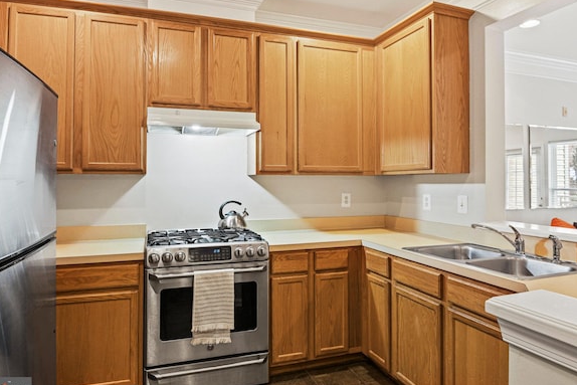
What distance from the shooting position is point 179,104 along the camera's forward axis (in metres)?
2.66

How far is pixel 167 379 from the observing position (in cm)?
232

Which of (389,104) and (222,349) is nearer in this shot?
(222,349)

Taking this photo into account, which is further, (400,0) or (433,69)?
(400,0)

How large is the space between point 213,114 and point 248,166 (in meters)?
0.59

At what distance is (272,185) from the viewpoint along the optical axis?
324 centimetres

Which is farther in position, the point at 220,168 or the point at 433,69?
the point at 220,168

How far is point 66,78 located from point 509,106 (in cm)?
440

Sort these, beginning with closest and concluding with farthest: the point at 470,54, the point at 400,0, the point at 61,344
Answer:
the point at 61,344
the point at 470,54
the point at 400,0

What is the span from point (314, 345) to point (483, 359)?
3.80 ft

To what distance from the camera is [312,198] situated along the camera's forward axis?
335 cm

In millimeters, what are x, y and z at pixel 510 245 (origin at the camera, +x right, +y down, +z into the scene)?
(1289, 309, 2333)

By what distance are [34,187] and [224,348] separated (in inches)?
57.3

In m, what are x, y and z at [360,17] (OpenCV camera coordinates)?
(0.61, -1.48, 3.35)

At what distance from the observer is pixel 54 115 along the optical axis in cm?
183

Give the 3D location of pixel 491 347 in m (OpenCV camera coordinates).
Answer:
(0.88, 0.67, 1.76)

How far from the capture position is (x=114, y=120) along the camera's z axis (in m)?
2.55

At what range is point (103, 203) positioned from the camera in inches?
111

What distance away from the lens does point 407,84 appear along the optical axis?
2754mm

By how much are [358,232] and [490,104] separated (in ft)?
4.33

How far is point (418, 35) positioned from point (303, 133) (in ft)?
3.34

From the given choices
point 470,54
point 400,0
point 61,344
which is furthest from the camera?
point 400,0

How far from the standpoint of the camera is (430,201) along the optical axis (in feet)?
9.87
